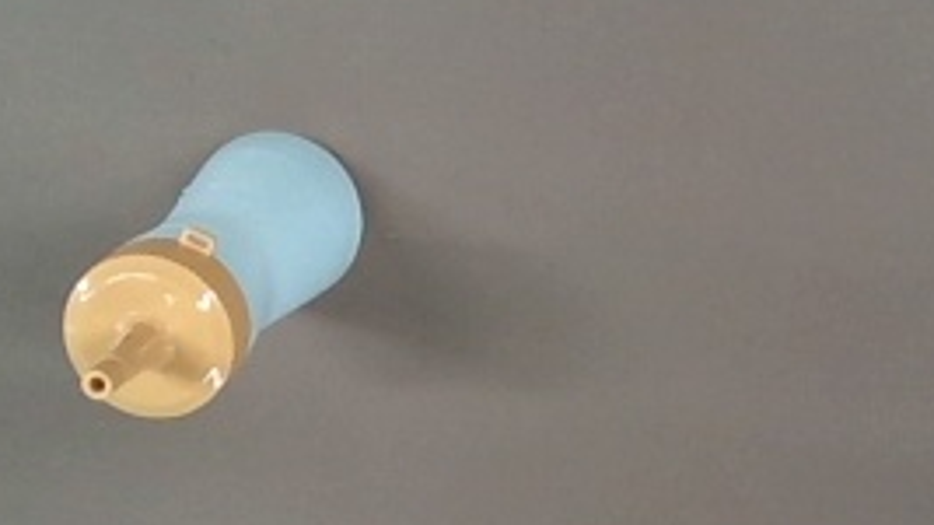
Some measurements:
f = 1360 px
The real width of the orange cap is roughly 6 cm.
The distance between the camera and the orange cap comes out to 40 cm.
